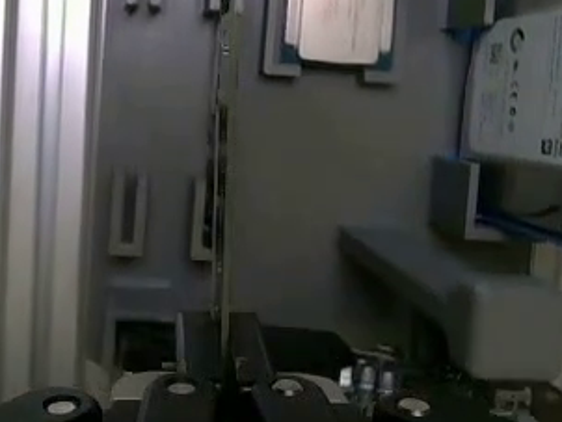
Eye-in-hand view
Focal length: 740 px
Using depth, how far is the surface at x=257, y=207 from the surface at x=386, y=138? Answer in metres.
The surface at x=257, y=207 and the surface at x=386, y=138 are 0.069m apart.

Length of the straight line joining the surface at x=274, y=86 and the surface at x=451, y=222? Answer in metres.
The direct distance between the surface at x=274, y=86 and the surface at x=451, y=222 works out to 0.099m.

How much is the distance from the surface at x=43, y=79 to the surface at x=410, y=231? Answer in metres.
A straight line from the surface at x=43, y=79 to the surface at x=410, y=231 would be 0.189m long.

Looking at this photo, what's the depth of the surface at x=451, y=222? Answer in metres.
The distance between the lens and the surface at x=451, y=222 is 0.345m.

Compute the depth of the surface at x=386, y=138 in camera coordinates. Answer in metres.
Relative to the camera, the surface at x=386, y=138 sits at a depth of 0.357m.

